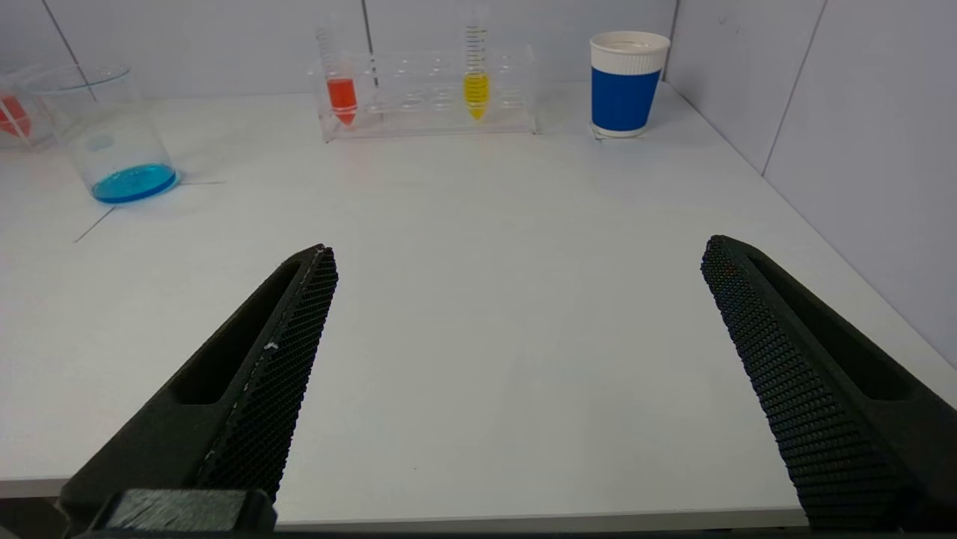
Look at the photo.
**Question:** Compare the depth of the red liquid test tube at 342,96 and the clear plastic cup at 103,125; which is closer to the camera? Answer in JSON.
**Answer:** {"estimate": "clear plastic cup"}

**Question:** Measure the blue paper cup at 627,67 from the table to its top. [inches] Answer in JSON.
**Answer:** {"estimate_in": 3.5}

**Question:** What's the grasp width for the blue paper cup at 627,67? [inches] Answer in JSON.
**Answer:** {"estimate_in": 2.5}

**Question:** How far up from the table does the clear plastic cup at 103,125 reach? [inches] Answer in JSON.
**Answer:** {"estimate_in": 4.1}

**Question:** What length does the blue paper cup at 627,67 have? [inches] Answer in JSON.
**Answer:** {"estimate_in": 4.2}

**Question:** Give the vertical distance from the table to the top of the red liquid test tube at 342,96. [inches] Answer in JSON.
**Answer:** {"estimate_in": 2.2}

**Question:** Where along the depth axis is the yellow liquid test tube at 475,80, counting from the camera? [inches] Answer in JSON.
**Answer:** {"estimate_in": 20.2}

